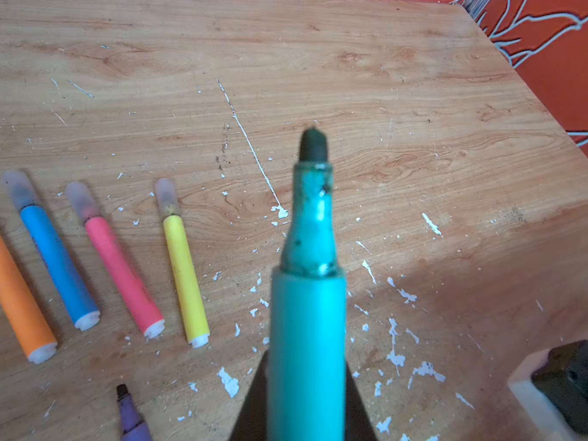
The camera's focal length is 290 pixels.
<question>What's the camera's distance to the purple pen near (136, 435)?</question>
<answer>191 millimeters</answer>
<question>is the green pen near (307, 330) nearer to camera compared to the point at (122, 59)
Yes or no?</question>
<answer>Yes</answer>
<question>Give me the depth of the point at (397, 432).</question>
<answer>238 millimeters</answer>
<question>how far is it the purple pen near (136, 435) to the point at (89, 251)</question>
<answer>127 millimeters</answer>
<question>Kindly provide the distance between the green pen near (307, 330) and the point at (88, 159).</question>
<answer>290 millimeters</answer>
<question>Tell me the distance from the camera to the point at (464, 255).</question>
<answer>326 millimeters</answer>
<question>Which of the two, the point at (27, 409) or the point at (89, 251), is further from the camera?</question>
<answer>The point at (89, 251)</answer>
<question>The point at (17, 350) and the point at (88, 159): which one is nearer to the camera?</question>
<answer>The point at (17, 350)</answer>
